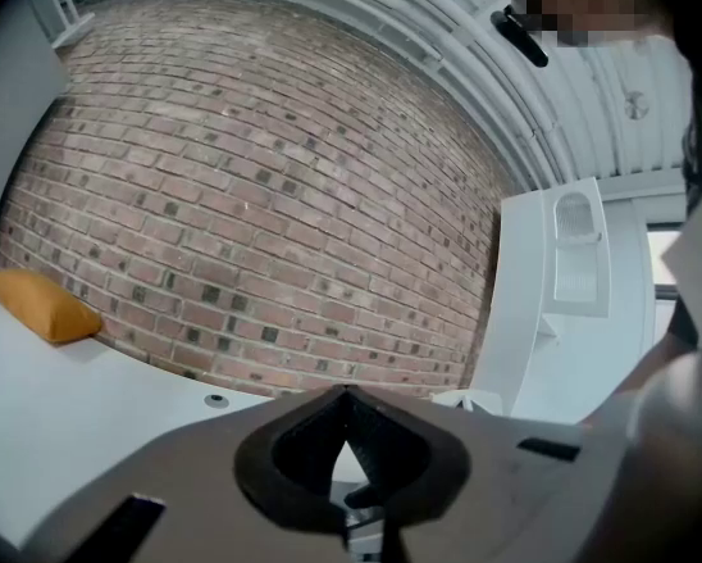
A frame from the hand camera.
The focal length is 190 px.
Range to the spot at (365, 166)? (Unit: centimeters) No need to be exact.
62 centimeters.

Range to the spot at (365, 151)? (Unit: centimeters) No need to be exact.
62 centimeters.

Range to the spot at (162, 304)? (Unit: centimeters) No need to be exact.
36 centimeters.

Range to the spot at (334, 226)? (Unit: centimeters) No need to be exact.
57 centimeters.

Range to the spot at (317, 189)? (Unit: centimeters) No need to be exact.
54 centimeters.

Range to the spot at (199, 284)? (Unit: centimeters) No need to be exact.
40 centimeters.

